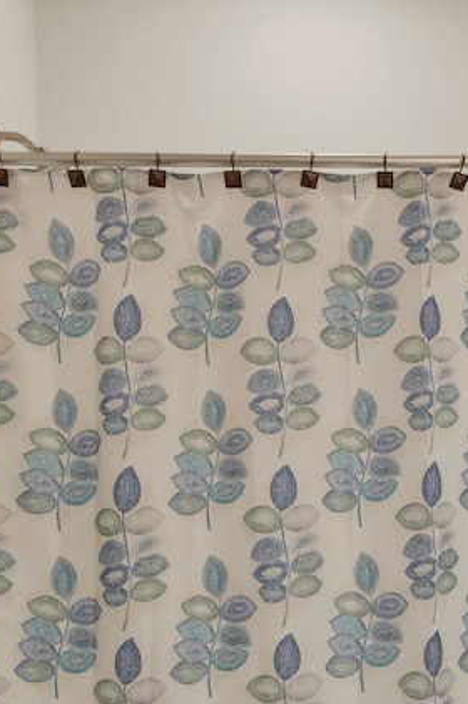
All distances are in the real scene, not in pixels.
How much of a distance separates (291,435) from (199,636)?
0.42 m

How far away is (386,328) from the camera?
6.13 ft

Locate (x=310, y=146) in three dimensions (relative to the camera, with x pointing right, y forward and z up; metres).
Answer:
(0.21, 2.69, 0.53)

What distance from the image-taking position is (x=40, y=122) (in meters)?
2.72

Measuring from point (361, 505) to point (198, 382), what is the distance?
39cm

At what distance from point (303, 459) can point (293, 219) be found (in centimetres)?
46

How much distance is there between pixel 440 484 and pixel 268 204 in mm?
625

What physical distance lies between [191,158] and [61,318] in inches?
15.3

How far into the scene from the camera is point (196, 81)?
271 centimetres

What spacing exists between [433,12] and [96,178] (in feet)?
4.19

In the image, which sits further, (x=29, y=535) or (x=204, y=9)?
(x=204, y=9)

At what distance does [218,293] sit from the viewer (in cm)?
189

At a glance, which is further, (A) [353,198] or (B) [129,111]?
(B) [129,111]

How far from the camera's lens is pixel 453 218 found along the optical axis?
1.90 metres

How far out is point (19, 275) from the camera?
6.22 ft

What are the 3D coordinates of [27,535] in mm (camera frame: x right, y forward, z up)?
(-383, 1820, -345)

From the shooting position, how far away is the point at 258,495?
5.95 feet

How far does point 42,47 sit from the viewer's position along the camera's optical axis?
2.74 meters

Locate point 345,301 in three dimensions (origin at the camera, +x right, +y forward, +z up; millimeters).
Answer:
(215, 1880, 93)

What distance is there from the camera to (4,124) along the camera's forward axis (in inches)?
94.9

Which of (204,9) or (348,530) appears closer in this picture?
(348,530)
